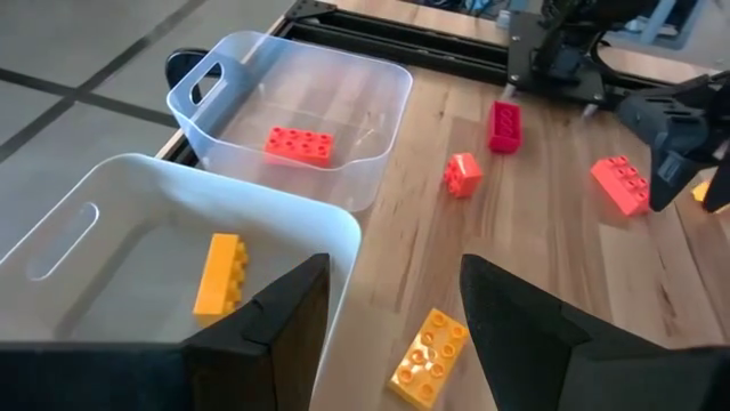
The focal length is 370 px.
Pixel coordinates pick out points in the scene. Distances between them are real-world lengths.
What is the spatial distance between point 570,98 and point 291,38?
38.5 cm

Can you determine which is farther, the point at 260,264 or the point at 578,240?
the point at 578,240

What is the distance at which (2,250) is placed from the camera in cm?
115.5

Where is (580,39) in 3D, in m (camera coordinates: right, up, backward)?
(0.253, 0.202, -0.436)

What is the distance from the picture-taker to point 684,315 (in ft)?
1.033

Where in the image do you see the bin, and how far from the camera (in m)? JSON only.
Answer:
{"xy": [136, 217], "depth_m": 0.297}

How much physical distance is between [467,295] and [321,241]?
0.196 metres

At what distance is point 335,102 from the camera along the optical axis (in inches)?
17.29

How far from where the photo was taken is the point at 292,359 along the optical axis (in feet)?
0.217

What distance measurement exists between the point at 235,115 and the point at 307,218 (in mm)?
205

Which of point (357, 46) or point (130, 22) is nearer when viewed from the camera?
point (357, 46)

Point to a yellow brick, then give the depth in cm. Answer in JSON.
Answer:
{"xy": [220, 274], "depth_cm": 26.6}

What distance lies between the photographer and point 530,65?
489mm

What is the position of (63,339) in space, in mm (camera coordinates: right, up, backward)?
(-213, -91, -255)

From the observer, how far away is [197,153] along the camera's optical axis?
341 millimetres

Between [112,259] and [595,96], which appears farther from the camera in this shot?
[595,96]

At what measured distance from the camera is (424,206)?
14.32 inches

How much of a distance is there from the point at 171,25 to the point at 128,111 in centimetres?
73.2

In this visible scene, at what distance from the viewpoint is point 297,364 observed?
7.0 cm
